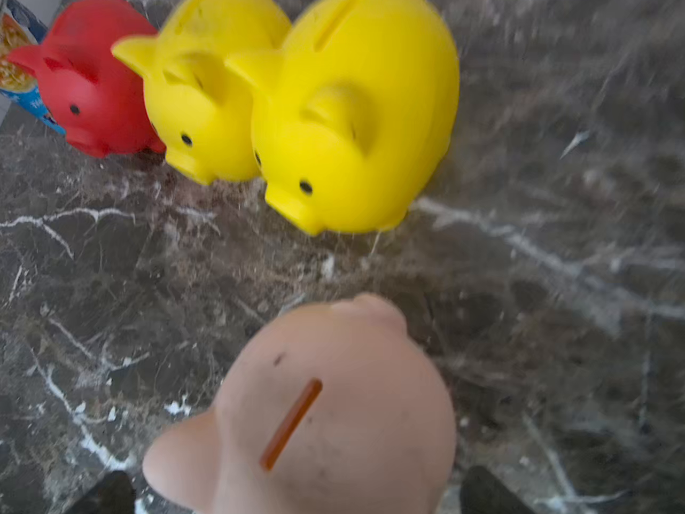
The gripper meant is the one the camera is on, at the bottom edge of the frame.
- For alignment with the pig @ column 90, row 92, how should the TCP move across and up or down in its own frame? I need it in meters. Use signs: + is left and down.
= 0.162, -0.089
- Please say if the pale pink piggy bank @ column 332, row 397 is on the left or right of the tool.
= right
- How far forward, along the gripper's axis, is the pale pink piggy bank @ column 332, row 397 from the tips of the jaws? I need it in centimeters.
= 3.0
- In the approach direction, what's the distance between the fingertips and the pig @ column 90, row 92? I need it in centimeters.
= 24.6
